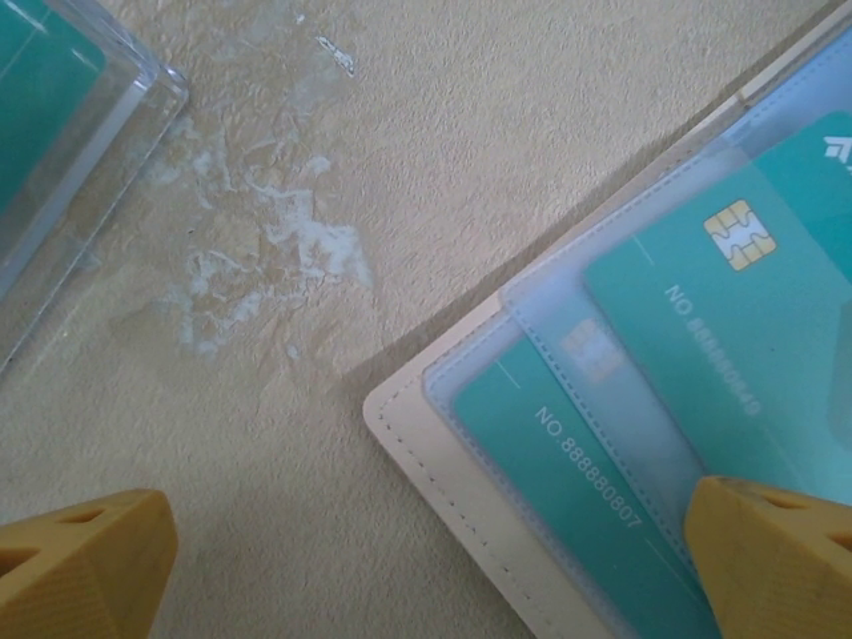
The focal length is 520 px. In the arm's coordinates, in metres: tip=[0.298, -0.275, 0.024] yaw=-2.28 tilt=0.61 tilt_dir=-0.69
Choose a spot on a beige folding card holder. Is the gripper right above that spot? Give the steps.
Beige folding card holder: at (447, 475)
Spot straight below the gripper: (425, 497)
Error right in the picture ~ 0.005 m
Error up in the picture ~ 0.004 m
Picture right, in the arm's axes = (cos(yaw), sin(yaw)) = (cos(-2.28), sin(-2.28)) = (-0.651, -0.759)
Picture up, in the arm's axes = (-sin(yaw), cos(yaw)) = (0.759, -0.651)
Move = error right * picture right + error up * picture up = 0.005 * (-0.651, -0.759) + 0.004 * (0.759, -0.651) = (0.000, -0.006) m
Target = tip + move = (0.298, -0.275) + (0.000, -0.006) = (0.298, -0.281) m
Length of the move = sqrt(0.000**2 + (-0.006)**2) = 0.006 m
Lined up (within 0.02 m)? 0.006 < 0.02, so yes
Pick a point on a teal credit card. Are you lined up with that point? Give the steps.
Teal credit card: at (515, 413)
Spot straight below the gripper: (425, 497)
Error right in the picture ~ 0.016 m
Error up in the picture ~ 0.016 m
Picture right, in the arm's axes = (cos(yaw), sin(yaw)) = (cos(-2.28), sin(-2.28)) = (-0.651, -0.759)
Picture up, in the arm's axes = (-sin(yaw), cos(yaw)) = (0.759, -0.651)
Move = error right * picture right + error up * picture up = 0.016 * (-0.651, -0.759) + 0.016 * (0.759, -0.651) = (0.002, -0.023) m
Target = tip + move = (0.298, -0.275) + (0.002, -0.023) = (0.300, -0.298) m
Length of the move = sqrt(0.002**2 + (-0.023)**2) = 0.023 m
Lined up (within 0.02 m)? 0.023 >= 0.02, so no
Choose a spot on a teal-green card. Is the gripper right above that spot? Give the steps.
Teal-green card: at (51, 65)
Spot straight below the gripper: (425, 497)
Error right in the picture ~ -0.073 m
Error up in the picture ~ 0.081 m
Picture right, in the arm's axes = (cos(yaw), sin(yaw)) = (cos(-2.28), sin(-2.28)) = (-0.651, -0.759)
Picture up, in the arm's axes = (-sin(yaw), cos(yaw)) = (0.759, -0.651)
Move = error right * picture right + error up * picture up = -0.073 * (-0.651, -0.759) + 0.081 * (0.759, -0.651) = (0.109, 0.003) m
Target = tip + move = (0.298, -0.275) + (0.109, 0.003) = (0.407, -0.272) m
Length of the move = sqrt(0.109**2 + 0.003**2) = 0.109 m
Lined up (within 0.02 m)? 0.109 >= 0.02, so no
